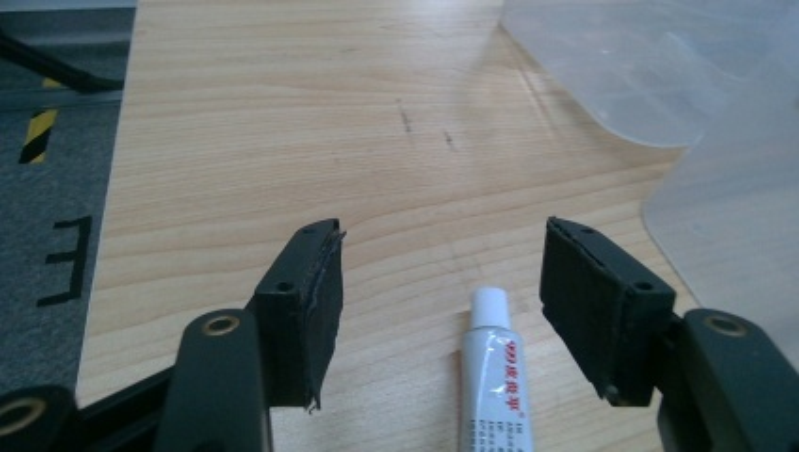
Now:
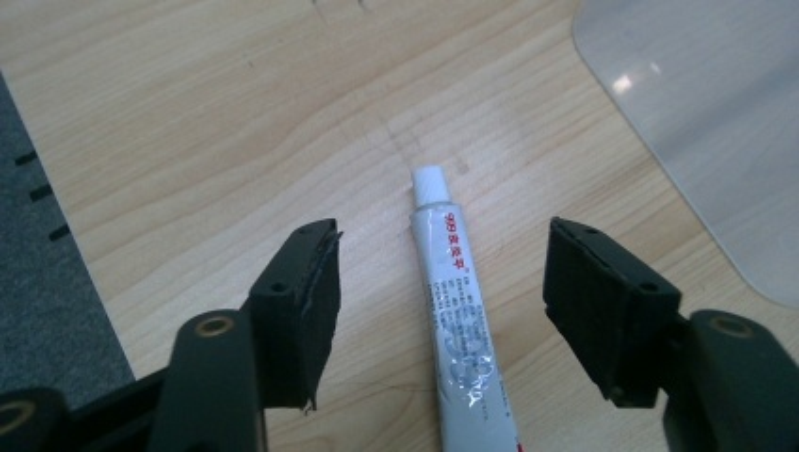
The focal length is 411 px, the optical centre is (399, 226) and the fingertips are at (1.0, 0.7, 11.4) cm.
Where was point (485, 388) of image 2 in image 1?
out of view
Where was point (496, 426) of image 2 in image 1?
out of view
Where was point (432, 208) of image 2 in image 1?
[493, 330]
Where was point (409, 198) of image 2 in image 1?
[463, 321]
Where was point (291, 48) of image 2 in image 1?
[377, 158]
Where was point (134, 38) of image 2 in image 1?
[244, 116]
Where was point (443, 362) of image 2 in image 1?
out of view
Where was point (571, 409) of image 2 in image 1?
out of view
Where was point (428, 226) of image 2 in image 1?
[484, 350]
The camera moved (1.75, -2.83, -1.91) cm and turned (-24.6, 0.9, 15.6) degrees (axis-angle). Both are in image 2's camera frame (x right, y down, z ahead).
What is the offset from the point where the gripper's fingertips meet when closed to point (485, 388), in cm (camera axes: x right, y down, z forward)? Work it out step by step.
Same point in image 1: out of view, so can't triangulate
Estimated depth ≈ 15.1 cm
Right of the camera = (x - centre x) * depth / focal length = (485 - 399) * 15.1 / 411 = 3.2 cm
Down from the camera = (y - centre y) * depth / focal length = (388 - 226) * 15.1 / 411 = 6.0 cm
Offset = (right, down, depth) - fingertips = (3.2, 6.0, 15.1) - (1.0, 0.7, 11.4) = (2.2, 5.3, 3.7) cm
Is that point where the fingertips would close? no
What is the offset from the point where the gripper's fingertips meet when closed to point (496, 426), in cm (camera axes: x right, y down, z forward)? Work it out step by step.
Same point in image 1: out of view, so can't triangulate
Estimated depth ≈ 14.7 cm
Right of the camera = (x - centre x) * depth / focal length = (496 - 399) * 14.7 / 411 = 3.5 cm
Down from the camera = (y - centre y) * depth / focal length = (426 - 226) * 14.7 / 411 = 7.2 cm
Offset = (right, down, depth) - fingertips = (3.5, 7.2, 14.7) - (1.0, 0.7, 11.4) = (2.5, 6.5, 3.3) cm
Is that point where the fingertips would close? no
